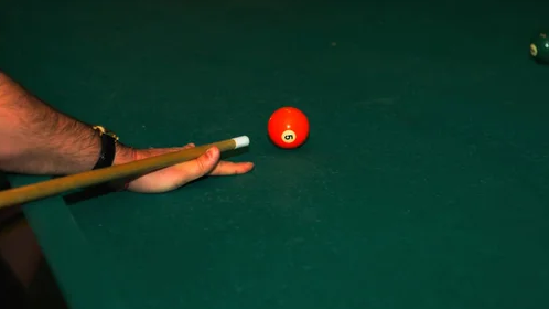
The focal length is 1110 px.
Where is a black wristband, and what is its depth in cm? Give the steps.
Position in the image: (106, 148)
Opposite edges: (105, 167), (106, 130)
Apparent size = sqrt((106 - 105)^2 + (167 - 130)^2) = 37 px
True size: about 4.7 cm
Distance from the camera = focal length * true size / apparent size = 1110 * 4.7 / 37 = 141.0 cm
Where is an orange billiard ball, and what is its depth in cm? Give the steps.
Position in the image: (288, 128)
Opposite edges: (270, 116), (307, 138)
Apparent size = sqrt((307 - 270)^2 + (138 - 116)^2) = 43 px
True size: about 5.9 cm
Distance from the camera = focal length * true size / apparent size = 1110 * 5.9 / 43 = 152.3 cm
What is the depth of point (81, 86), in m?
1.783
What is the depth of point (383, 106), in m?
1.708
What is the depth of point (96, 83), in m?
1.801
